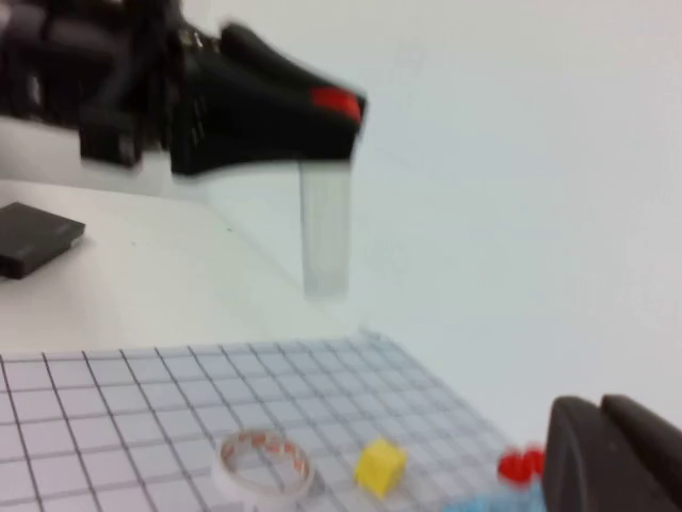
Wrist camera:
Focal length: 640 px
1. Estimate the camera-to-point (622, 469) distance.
The camera is separated from point (622, 469) by 0.09m.
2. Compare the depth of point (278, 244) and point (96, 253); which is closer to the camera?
In this photo, of point (278, 244) and point (96, 253), the one closer to the camera is point (96, 253).
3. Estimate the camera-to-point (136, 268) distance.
The range from the camera to point (136, 268) is 1.01m.
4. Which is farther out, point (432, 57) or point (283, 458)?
In this photo, of point (432, 57) and point (283, 458), the more distant one is point (432, 57).
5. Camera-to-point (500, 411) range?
The range from the camera to point (500, 411) is 0.81m.
